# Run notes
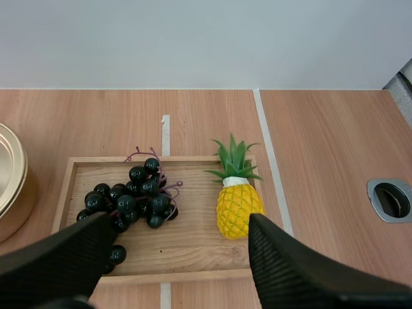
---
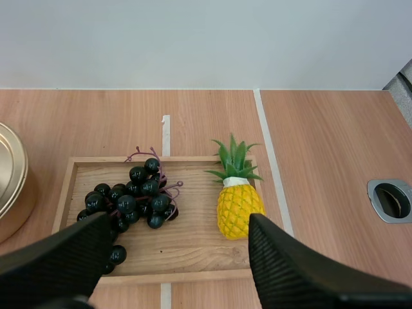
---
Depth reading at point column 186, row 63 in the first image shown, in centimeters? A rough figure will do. Estimated at 40cm.
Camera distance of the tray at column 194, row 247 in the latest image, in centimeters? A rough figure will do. It's roughly 31cm from the lens.
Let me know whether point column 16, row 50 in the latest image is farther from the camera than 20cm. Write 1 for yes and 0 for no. 1
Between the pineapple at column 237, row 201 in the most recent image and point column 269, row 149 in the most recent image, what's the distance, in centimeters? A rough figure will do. Around 14cm, point to point.
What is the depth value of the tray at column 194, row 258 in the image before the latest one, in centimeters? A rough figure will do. Approximately 30cm.
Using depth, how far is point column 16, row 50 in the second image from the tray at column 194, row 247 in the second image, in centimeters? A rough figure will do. Looks like 37cm.
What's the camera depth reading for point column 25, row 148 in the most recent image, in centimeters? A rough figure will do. 29cm, roughly.
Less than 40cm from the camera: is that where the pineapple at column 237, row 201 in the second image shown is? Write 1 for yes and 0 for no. 1
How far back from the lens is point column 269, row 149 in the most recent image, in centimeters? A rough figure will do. Estimated at 40cm.
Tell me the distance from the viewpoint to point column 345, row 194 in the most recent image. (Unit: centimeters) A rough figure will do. The camera is 37cm from point column 345, row 194 in the most recent image.
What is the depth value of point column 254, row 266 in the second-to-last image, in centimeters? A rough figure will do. I'd estimate 10cm.
